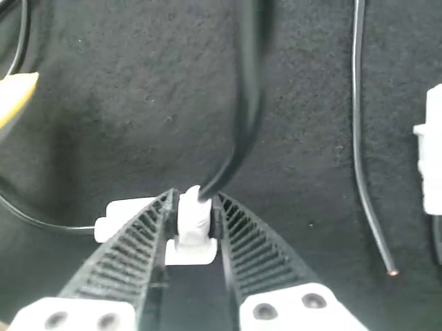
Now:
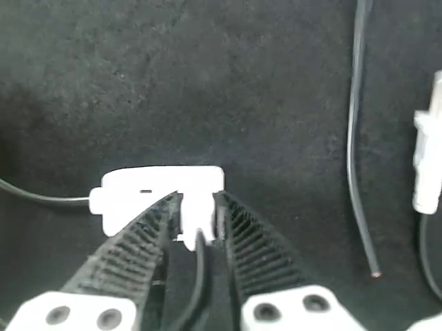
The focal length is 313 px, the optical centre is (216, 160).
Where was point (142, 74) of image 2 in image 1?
[169, 98]
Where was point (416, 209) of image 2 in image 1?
[426, 212]
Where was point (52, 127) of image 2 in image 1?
[91, 145]
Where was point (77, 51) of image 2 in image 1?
[117, 83]
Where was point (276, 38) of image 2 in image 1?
[282, 65]
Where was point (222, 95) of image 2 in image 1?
[237, 113]
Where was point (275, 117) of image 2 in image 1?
[285, 130]
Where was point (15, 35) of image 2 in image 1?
[68, 72]
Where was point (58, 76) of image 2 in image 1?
[100, 103]
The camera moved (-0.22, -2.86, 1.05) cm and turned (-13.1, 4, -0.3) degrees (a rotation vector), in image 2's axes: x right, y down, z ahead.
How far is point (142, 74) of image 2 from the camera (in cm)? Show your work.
Same point in image 1: (169, 98)
Lens distortion: small
Without the rotation = (169, 98) rotated by (13.1, -4, 0.3) degrees = (142, 17)
Shift in y = 17 - 74 = -57 px
Pixels from centre = 17 - 160 = -143 px
Depth = (focal length * move down - pixels from centre * move ahead) / shift = (313 * (-2.86) - (-143) * 1.05) / (-57) = (-895.18 - (-150.15)) / (-57) = -745.03 / (-57) = 13.1 cm
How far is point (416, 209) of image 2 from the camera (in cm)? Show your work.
Same point in image 1: (426, 212)
Lens distortion: small
Without the rotation = (426, 212) rotated by (13.1, -4, 0.3) degrees = (393, 140)
Shift in y = 140 - 209 = -69 px
Pixels from centre = 140 - 160 = -20 px
Depth = (focal length * move down - pixels from centre * move ahead) / shift = (313 * (-2.86) - (-20) * 1.05) / (-69) = (-895.18 - (-21)) / (-69) = -874.18 / (-69) = 12.7 cm
